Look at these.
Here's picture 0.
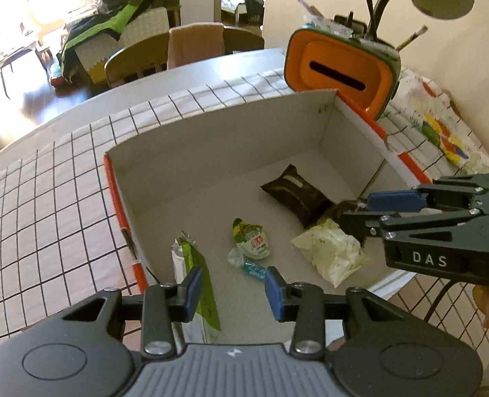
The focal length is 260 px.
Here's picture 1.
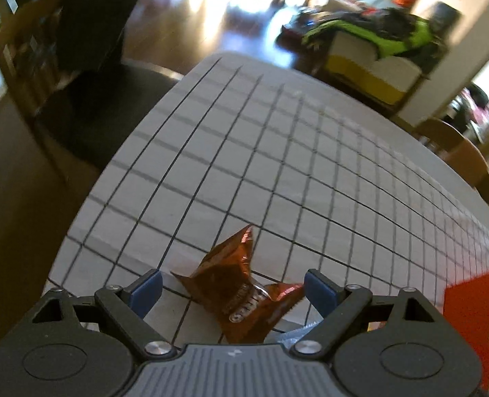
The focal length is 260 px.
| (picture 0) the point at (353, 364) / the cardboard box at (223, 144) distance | 24.9 cm |
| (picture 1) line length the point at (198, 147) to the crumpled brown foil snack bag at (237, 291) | 18.3 cm |
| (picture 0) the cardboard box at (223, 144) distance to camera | 27.2 cm |
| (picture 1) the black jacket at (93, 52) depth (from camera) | 66.1 cm |
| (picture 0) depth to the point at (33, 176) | 30.9 cm |
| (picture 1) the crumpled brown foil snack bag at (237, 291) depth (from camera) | 17.7 cm |
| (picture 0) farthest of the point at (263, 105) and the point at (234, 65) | the point at (234, 65) |
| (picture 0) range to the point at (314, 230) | 24.9 cm |
